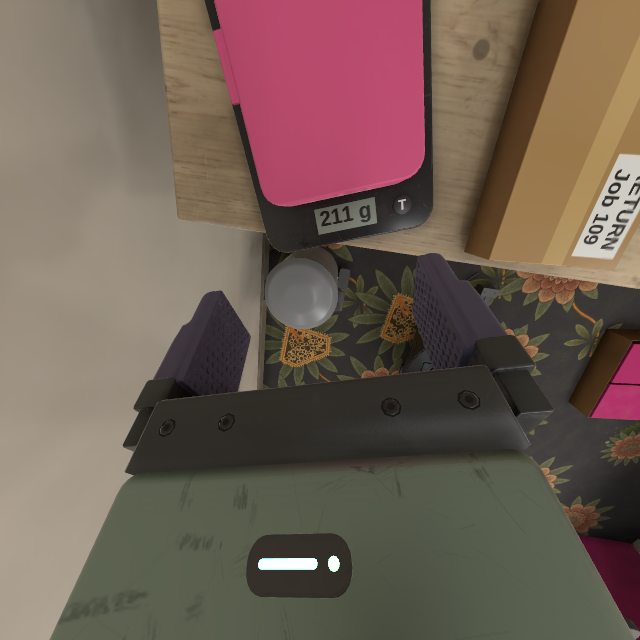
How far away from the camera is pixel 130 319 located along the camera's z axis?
0.39 meters

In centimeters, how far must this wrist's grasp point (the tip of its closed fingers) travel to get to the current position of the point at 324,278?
65.9

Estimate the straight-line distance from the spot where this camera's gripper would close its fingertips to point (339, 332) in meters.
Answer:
1.14

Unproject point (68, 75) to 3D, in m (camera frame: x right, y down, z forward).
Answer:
(-0.262, -0.255, 0.257)

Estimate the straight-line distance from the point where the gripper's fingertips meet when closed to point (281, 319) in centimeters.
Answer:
73.1

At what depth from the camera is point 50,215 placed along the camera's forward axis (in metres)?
0.26

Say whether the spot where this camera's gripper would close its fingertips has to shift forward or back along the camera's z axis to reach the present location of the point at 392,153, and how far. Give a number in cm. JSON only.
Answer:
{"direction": "forward", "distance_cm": 5.4}

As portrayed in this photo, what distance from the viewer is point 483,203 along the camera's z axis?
0.24 meters

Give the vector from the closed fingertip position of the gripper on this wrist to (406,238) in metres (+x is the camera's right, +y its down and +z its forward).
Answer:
(0.093, -0.079, 0.138)

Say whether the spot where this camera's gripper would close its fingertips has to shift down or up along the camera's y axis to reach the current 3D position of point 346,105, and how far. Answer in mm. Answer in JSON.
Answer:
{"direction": "up", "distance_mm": 143}

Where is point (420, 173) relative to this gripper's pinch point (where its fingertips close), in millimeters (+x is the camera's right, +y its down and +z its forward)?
(92, -126, 97)

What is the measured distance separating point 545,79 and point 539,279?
4.001 ft

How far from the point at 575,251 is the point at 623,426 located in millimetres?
1982

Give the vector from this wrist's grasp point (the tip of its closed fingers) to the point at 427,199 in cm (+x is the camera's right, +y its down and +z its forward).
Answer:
(10.2, -10.6, 10.5)

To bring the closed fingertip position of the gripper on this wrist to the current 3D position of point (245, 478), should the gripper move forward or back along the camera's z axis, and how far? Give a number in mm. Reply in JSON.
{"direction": "back", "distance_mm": 76}

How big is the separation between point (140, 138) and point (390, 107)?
37.6 centimetres

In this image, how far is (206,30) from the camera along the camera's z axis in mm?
213

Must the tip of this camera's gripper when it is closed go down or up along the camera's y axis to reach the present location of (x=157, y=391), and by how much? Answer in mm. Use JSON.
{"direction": "down", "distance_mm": 34}

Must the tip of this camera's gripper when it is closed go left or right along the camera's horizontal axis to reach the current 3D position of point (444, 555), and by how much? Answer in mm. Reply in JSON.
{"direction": "right", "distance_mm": 20}

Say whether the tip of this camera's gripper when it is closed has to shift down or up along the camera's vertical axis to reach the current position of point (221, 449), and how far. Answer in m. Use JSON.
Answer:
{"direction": "down", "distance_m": 0.042}
